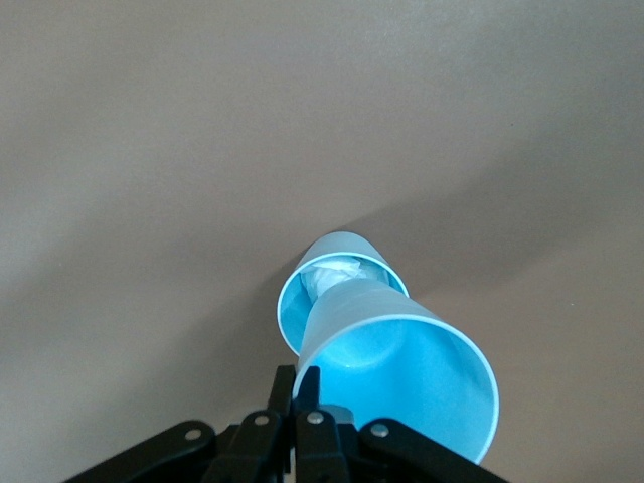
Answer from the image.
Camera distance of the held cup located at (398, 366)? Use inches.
Around 8.4 inches.
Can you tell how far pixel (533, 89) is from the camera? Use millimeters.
Around 256 millimeters.
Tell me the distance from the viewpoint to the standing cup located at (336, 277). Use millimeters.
Around 235 millimeters.
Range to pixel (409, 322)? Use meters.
Around 0.223 meters.
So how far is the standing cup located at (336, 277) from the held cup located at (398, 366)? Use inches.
Around 2.4 inches.
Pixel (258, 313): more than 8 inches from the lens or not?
Yes.
